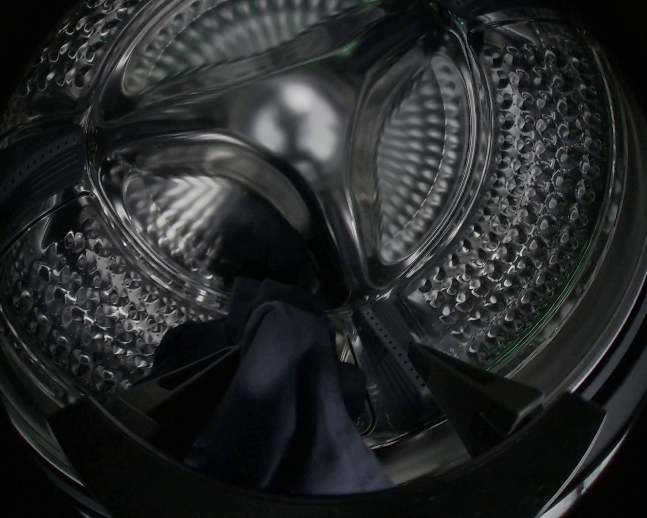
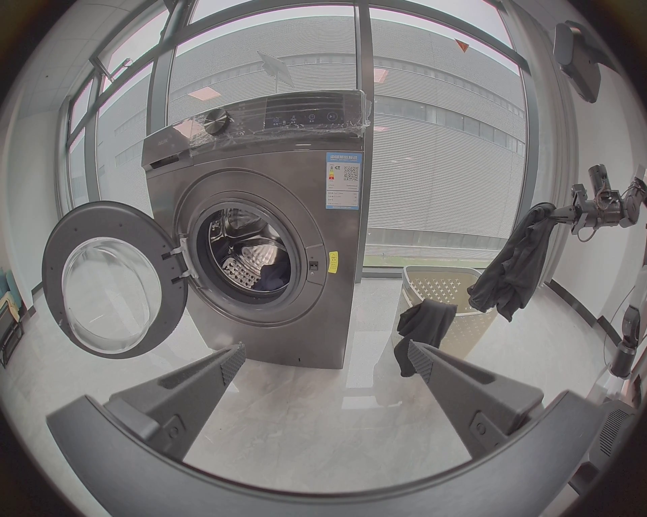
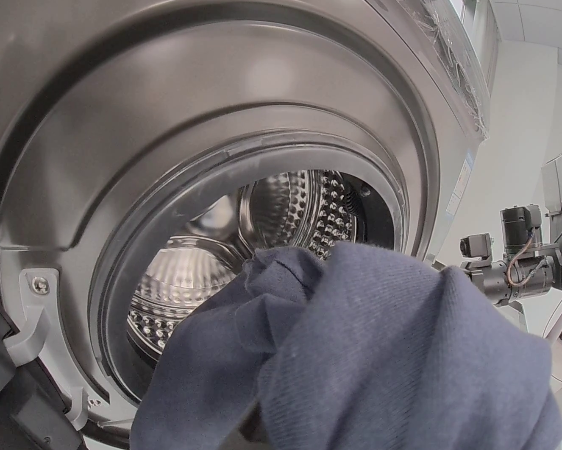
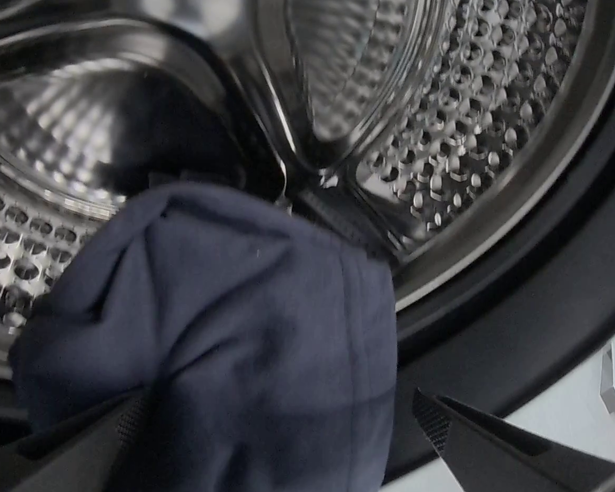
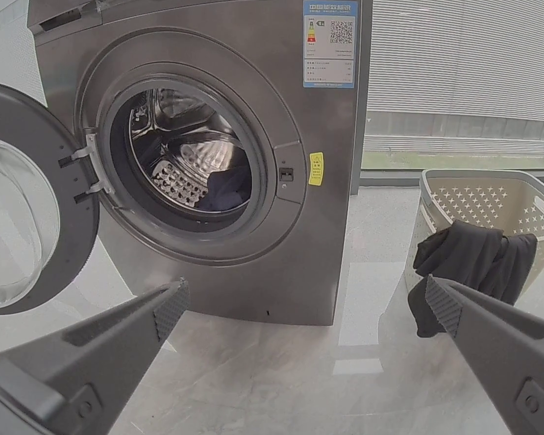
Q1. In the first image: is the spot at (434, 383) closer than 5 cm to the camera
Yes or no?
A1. no

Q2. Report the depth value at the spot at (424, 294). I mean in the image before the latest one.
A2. ~13.9 cm

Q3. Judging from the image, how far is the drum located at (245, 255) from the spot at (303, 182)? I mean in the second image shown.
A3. ~54.8 cm

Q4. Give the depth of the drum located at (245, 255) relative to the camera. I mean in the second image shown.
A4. ~75.4 cm

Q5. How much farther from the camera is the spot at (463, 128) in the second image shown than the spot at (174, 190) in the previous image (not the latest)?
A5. 70.7 cm

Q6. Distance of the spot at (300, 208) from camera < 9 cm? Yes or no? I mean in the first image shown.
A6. no

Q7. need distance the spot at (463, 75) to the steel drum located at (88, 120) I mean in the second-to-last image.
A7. ~36.8 cm

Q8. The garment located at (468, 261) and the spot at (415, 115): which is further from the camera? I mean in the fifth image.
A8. the spot at (415, 115)

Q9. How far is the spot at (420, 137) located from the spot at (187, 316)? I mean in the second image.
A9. ~176.7 cm

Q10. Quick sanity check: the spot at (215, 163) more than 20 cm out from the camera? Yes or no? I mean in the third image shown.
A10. no

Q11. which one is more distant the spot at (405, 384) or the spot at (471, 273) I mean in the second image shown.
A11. the spot at (471, 273)

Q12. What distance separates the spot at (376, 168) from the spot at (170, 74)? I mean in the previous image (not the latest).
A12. ~23.7 cm

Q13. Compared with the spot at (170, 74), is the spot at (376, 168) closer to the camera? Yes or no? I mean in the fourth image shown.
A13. no

